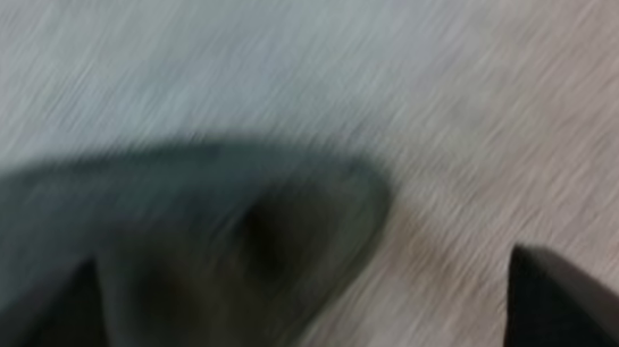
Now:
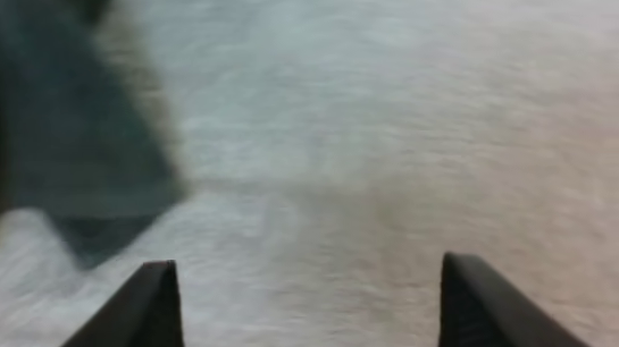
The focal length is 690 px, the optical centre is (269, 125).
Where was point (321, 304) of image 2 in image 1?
out of view
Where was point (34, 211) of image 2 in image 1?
out of view
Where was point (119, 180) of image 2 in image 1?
out of view
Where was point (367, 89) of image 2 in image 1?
out of view
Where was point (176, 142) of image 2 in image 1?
out of view
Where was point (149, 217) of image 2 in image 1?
out of view
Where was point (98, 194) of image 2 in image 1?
out of view
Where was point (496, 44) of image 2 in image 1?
out of view
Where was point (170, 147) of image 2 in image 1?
out of view
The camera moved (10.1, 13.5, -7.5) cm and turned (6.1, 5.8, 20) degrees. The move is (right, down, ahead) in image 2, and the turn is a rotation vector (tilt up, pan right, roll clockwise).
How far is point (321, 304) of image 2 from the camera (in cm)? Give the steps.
Match in image 1: out of view, so can't triangulate
Depth ≈ 30.1 cm
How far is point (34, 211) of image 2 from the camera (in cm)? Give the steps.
Match in image 1: out of view, so can't triangulate
Depth ≈ 31.1 cm
